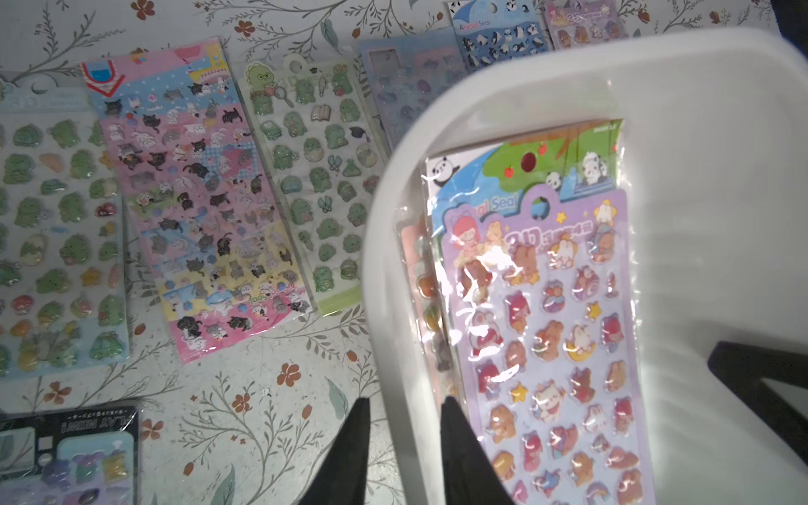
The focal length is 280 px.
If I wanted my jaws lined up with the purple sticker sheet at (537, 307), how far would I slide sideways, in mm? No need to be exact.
right: 58
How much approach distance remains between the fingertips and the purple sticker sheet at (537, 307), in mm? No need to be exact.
37
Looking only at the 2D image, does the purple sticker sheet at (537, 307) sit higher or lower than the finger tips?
higher
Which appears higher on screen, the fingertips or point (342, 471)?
the fingertips
